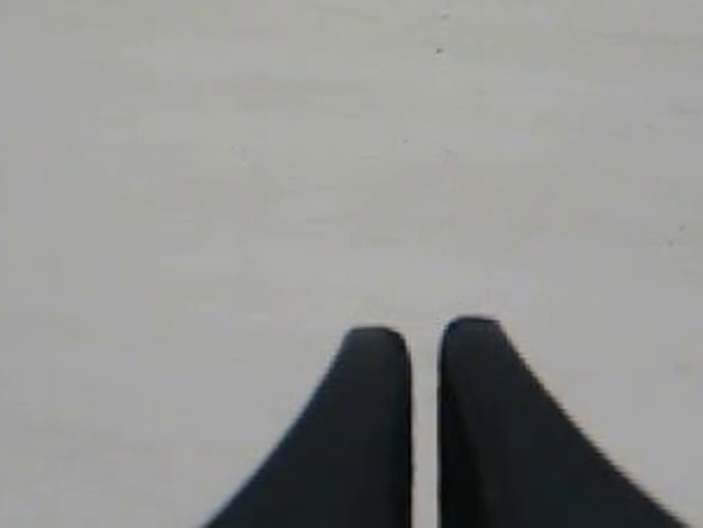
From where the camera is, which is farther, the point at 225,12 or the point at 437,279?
the point at 225,12

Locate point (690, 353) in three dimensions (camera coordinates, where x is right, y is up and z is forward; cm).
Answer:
(11.7, -3.1, 40.3)

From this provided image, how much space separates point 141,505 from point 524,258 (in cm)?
17.1

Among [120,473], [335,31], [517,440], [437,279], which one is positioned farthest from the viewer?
[335,31]

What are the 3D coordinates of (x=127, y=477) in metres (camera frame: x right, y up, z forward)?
(-0.066, -0.062, 0.351)

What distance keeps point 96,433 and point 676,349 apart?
0.197 m

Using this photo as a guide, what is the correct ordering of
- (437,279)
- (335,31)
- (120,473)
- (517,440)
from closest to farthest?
(517,440) → (120,473) → (437,279) → (335,31)

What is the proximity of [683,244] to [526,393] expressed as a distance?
1.184 feet

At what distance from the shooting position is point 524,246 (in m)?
0.441

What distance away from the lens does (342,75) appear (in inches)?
20.67

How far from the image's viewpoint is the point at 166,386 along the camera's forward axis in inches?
14.88

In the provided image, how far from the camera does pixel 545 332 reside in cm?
40.7

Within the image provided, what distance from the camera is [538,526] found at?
0.080 metres

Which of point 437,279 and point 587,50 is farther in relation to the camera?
point 587,50

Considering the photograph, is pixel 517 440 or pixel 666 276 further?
pixel 666 276

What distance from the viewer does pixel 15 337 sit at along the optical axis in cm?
39.0

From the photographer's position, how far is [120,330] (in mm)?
396

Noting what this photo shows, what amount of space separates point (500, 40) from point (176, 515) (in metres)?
0.307

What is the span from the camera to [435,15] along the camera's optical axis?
0.574m

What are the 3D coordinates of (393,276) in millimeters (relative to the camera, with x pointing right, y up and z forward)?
(15, -5, 424)

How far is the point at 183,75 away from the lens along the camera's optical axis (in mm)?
516

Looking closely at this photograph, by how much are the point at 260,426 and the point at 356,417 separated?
0.884ft

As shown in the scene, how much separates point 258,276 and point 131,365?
5.9 cm
